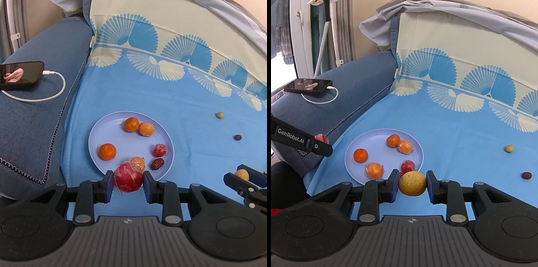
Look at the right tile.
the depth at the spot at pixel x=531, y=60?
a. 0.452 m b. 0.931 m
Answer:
a
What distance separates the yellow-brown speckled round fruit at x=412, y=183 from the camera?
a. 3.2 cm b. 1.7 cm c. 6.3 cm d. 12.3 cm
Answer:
d
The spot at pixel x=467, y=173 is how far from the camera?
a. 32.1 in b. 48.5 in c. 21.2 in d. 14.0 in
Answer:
d
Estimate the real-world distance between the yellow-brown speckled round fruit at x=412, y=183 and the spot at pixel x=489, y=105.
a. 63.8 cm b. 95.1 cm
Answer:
a
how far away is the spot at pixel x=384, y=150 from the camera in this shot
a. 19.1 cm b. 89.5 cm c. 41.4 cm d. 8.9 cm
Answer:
c
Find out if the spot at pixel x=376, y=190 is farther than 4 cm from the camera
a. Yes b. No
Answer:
a
